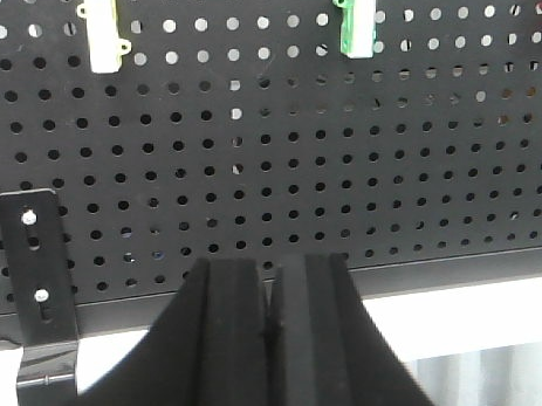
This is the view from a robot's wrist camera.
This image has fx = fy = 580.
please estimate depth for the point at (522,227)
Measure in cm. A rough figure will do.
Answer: 37cm.
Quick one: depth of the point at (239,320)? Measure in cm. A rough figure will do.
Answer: 9cm.
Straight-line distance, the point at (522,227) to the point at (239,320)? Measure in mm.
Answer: 327mm.
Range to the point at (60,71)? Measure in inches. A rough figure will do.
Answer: 11in.
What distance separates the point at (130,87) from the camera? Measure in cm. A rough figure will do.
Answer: 29cm.
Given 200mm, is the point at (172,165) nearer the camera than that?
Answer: No.
